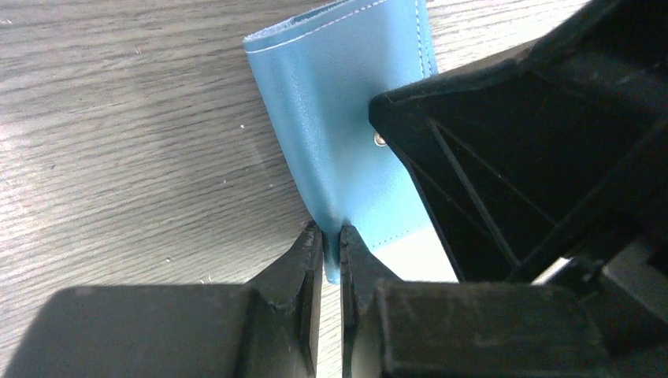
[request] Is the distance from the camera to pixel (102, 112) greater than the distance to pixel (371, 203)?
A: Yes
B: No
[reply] B
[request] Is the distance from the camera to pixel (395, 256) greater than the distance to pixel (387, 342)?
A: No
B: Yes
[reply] B
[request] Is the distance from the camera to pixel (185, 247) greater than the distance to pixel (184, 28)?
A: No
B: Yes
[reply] B
